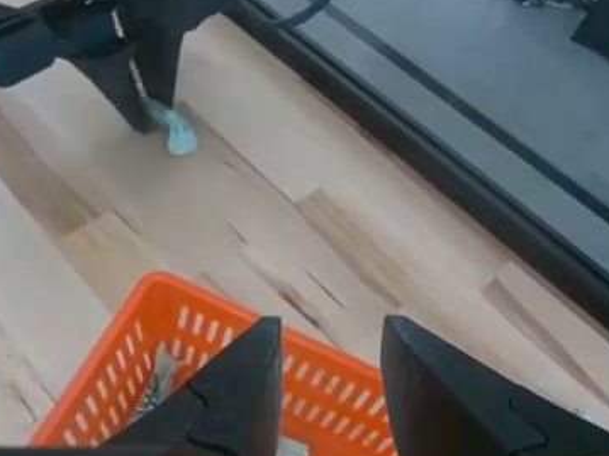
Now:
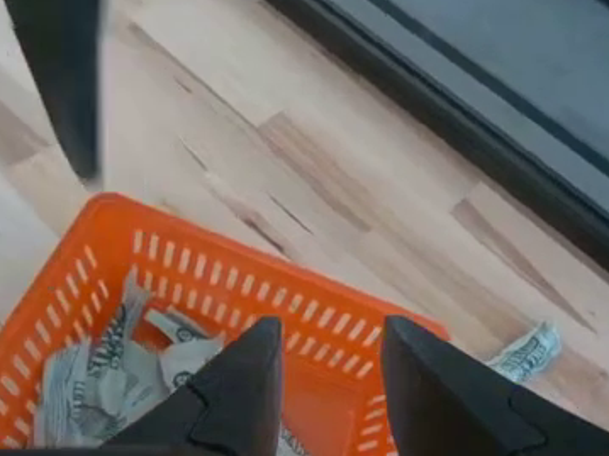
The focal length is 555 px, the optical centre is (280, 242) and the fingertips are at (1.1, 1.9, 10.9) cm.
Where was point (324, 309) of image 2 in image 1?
[361, 391]
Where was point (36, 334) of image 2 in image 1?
[86, 406]
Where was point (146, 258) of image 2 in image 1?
[190, 333]
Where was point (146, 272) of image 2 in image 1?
[189, 346]
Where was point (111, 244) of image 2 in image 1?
[158, 320]
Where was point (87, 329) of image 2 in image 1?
[129, 400]
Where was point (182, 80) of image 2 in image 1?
[227, 158]
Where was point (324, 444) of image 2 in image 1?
out of view
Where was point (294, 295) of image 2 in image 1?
[332, 376]
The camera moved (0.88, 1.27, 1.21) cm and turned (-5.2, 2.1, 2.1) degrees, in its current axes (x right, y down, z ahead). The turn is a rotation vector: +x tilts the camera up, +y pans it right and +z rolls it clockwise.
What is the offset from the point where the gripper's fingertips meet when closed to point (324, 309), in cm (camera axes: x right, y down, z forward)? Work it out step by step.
In image 1: (361, 391)
Lens distortion: small
Corrected for the turn = (361, 391) rotated by (5.2, -2.1, -2.1) degrees = (343, 335)
Parallax in y = 335 - 309 = 26 px
Pixels from centre = 335 - 242 = 93 px
Depth = (focal length × move down - pixels from centre × move ahead) / parallax = (555 × 1.27 - 93 × 1.21) / 26 = (704.85 - 112.53) / 26 = 592.32 / 26 = 22.8 cm
Right of the camera = (x - centre x) × depth / focal length = (324 - 280) × 22.8 / 555 = 1.8 cm
Down from the camera = (y - centre y) × depth / focal length = (309 - 242) × 22.8 / 555 = 2.8 cm
From the fingertips = (right, down, depth) - fingertips = (1.8, 2.8, 22.8) - (1.1, 1.9, 10.9) = (0.7, 0.9, 11.9) cm
Between the fingers? no
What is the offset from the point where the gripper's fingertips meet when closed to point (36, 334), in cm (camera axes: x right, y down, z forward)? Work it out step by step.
In image 1: (86, 406)
Lens distortion: small
Corrected for the turn = (86, 406) rotated by (5.2, -2.1, -2.1) degrees = (73, 362)
Parallax in x = 73 - 36 = 37 px
Pixels from centre = 73 - 280 = -207 px
Depth = (focal length × move right - pixels from centre × move ahead) / parallax = (555 × 0.88 - (-207) × 1.21) / 37 = (488.4 - (-250.47)) / 37 = 738.87 / 37 = 20.0 cm
Right of the camera = (x - centre x) × depth / focal length = (36 - 280) × 20.0 / 555 = -8.8 cm
Down from the camera = (y - centre y) × depth / focal length = (334 - 242) × 20.0 / 555 = 3.3 cm
From the fingertips = (right, down, depth) - fingertips = (-8.8, 3.3, 20.0) - (1.1, 1.9, 10.9) = (-9.9, 1.4, 9.1) cm
Between the fingers? no
